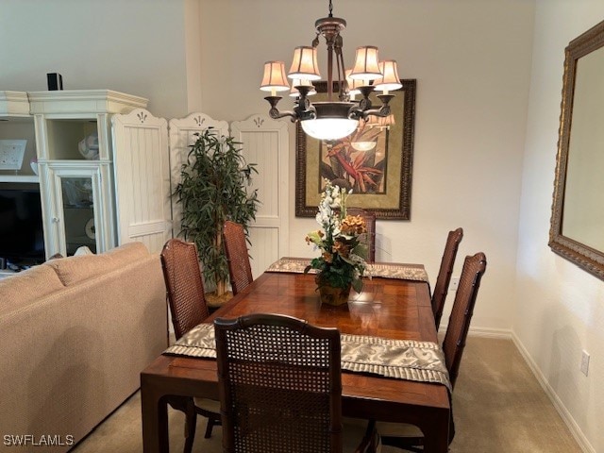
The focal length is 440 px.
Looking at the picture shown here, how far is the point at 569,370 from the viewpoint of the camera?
100 inches

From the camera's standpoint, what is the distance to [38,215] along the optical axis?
12.8 ft

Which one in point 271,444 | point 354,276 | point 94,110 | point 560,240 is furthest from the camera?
point 94,110

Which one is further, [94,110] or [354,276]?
[94,110]

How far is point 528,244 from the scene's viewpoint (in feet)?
11.1

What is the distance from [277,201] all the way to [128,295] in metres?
1.77

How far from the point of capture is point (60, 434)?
2.14 m

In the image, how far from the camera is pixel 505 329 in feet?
12.5

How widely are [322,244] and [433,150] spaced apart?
202 centimetres

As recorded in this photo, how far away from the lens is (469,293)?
1.79 meters

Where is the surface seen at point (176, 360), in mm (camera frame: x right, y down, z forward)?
(-464, 499, 1624)

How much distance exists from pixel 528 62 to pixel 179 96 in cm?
290

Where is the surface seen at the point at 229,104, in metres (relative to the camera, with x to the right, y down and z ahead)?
(-0.66, -1.12, 4.03)

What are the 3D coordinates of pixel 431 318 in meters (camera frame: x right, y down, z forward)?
(0.60, 0.43, 2.02)

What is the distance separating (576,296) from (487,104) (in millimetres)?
1777

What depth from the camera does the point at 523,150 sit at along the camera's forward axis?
3572mm

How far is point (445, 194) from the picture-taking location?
3.75m

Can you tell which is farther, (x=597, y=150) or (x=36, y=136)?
(x=36, y=136)

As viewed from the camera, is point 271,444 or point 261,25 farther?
point 261,25

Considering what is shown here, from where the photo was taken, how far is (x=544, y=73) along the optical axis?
317 centimetres

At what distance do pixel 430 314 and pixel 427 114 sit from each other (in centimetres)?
216

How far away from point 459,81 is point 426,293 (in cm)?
205

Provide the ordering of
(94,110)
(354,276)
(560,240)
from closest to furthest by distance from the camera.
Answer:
(354,276)
(560,240)
(94,110)
